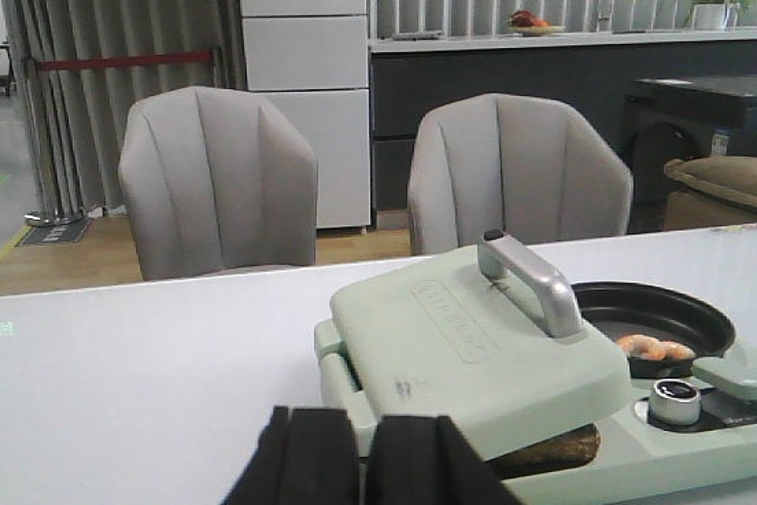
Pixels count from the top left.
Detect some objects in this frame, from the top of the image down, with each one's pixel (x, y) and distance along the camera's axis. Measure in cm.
- white drawer cabinet: [281, 54], 311.4 cm
- beige upholstered chair: [532, 169], 146.0 cm
- beige upholstered chair: [213, 180], 173.1 cm
- black frying pan: [617, 310], 66.3 cm
- light green sandwich maker: [490, 336], 47.7 cm
- shrimp: [646, 347], 56.7 cm
- shrimp: [674, 349], 56.7 cm

